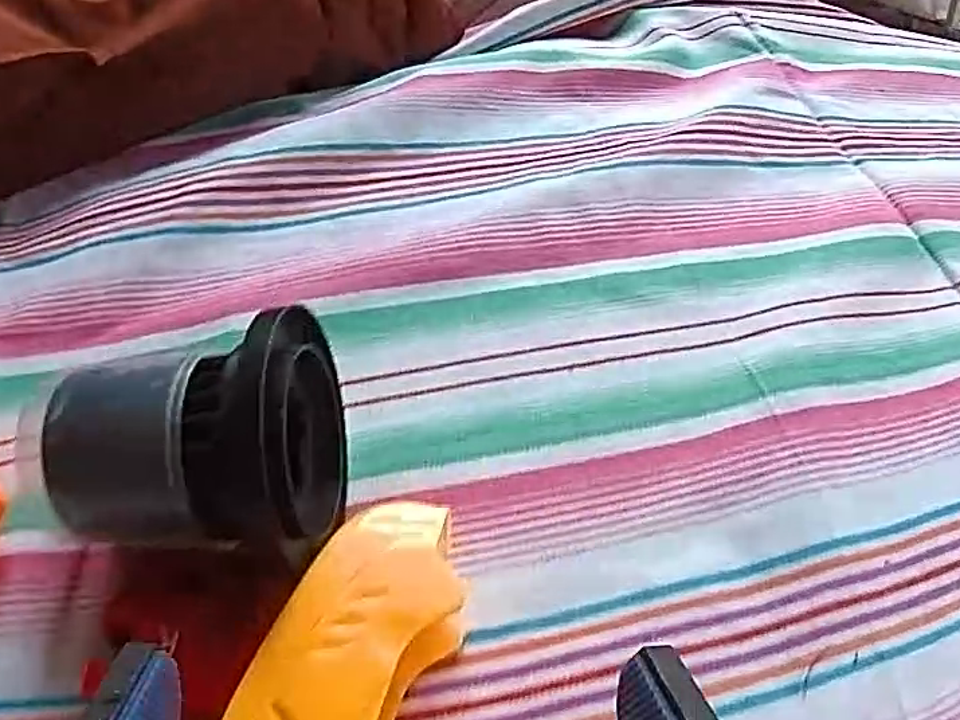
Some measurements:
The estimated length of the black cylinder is 6.9 cm.
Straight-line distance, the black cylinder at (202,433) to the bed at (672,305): 14.5 cm.
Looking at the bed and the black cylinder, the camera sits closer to the black cylinder.
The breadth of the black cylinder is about 4.2 cm.
